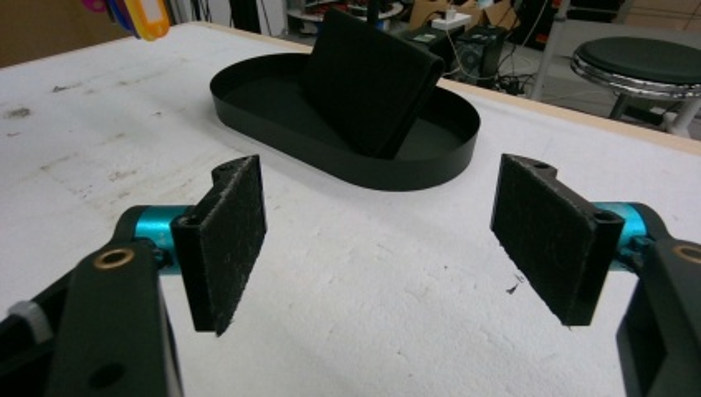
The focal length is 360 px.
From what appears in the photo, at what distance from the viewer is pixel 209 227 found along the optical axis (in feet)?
0.248

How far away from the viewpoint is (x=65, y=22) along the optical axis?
1572 millimetres

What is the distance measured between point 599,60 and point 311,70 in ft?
2.688

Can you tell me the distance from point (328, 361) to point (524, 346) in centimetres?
10.3

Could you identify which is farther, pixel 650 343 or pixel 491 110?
pixel 491 110

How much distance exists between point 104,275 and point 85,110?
1.452 feet

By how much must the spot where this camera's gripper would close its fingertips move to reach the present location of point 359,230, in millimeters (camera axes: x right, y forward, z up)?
(-2, 142, -17)

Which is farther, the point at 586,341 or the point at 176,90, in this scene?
the point at 176,90

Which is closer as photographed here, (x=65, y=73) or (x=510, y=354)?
(x=510, y=354)

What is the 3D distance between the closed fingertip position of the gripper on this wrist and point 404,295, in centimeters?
11.4

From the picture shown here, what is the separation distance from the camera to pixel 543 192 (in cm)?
8.8

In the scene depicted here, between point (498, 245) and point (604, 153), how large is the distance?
0.177m

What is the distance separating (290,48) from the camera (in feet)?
1.882

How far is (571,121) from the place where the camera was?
1.239 ft

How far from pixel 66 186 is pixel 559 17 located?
5.710 ft

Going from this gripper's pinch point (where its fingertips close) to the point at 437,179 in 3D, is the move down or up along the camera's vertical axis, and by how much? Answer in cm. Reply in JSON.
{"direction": "up", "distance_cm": 2.1}

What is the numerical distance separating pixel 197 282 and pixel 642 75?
105.0 centimetres

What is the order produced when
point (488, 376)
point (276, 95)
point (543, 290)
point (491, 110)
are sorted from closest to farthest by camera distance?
point (543, 290) < point (488, 376) < point (491, 110) < point (276, 95)

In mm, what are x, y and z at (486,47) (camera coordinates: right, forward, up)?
(623, 1633, 689)

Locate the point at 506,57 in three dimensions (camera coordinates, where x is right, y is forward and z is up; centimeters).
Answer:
(96.9, 221.5, 87.3)

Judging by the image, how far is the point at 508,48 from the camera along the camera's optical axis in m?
2.336

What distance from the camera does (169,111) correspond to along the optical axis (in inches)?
15.73

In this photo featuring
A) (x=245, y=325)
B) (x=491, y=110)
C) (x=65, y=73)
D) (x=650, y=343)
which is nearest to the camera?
(x=650, y=343)

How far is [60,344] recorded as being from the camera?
5.1cm

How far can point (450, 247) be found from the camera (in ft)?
0.789

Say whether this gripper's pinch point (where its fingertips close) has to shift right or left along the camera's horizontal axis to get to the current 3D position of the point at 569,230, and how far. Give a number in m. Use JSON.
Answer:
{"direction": "right", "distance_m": 0.039}

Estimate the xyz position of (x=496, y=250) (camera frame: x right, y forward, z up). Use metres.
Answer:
(0.097, 0.239, -0.035)
